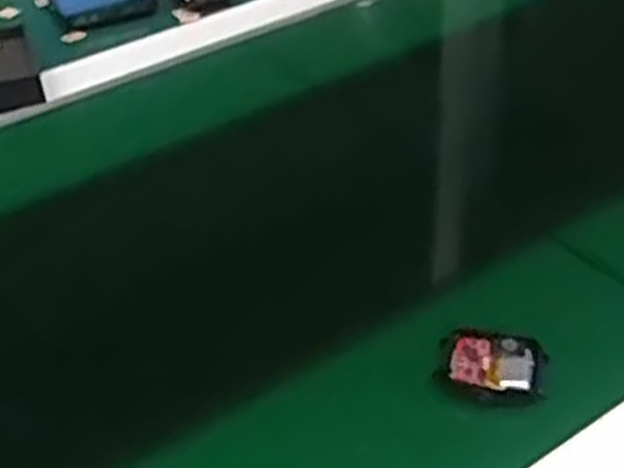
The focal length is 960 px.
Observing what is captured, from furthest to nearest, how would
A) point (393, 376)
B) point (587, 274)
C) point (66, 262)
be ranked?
1. point (66, 262)
2. point (587, 274)
3. point (393, 376)

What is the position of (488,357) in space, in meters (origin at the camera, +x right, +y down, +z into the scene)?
(0.081, 0.056, 0.448)

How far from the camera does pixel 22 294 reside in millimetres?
735

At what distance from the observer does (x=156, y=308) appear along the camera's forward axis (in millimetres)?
737

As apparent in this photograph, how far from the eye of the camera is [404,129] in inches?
37.42

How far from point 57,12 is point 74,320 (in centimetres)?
24.6

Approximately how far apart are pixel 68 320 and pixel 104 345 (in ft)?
0.110

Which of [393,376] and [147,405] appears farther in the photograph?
[147,405]

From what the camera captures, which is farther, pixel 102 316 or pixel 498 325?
pixel 102 316

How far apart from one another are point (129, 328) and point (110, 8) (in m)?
0.251

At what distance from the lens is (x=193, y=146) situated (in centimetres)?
71.4

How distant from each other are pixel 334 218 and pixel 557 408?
567 millimetres

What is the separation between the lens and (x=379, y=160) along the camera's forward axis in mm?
961

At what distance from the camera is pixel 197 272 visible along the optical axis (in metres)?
0.736

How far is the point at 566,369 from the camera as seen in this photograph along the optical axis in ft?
1.458

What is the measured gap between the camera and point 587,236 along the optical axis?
51.5 cm

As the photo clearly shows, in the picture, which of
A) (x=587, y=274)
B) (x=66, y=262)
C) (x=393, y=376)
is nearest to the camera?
(x=393, y=376)

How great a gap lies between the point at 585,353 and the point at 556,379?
0.023 metres

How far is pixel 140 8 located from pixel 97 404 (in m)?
0.311

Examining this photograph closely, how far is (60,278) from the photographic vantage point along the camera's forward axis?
0.738 metres

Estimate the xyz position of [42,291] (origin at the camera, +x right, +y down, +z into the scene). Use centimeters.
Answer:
(-20.7, 4.4, 73.7)

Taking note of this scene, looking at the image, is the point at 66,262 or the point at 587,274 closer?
the point at 587,274

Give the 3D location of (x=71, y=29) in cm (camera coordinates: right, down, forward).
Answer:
(-18.5, -15.7, 72.6)
